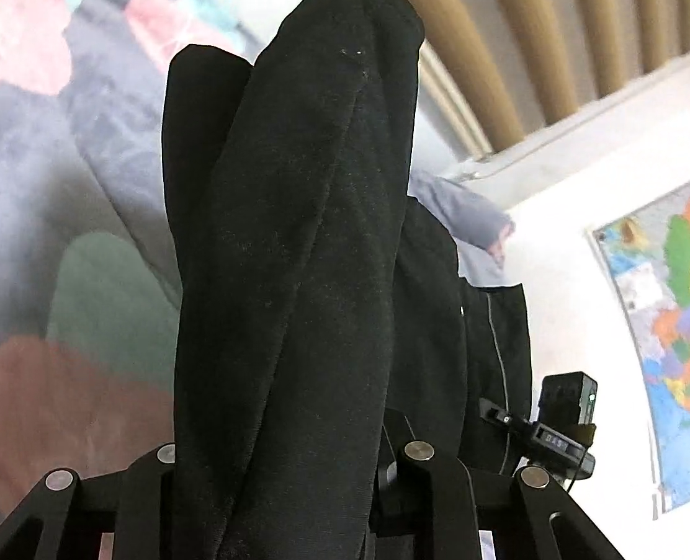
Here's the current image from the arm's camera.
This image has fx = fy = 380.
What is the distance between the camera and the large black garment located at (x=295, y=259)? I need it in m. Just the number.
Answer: 0.08
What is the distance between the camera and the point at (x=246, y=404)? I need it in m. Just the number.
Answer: 0.07
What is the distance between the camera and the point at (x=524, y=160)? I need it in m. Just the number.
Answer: 1.01
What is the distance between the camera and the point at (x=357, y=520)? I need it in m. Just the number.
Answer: 0.07
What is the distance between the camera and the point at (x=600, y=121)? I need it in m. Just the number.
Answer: 0.85
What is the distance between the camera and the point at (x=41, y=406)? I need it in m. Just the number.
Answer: 0.19
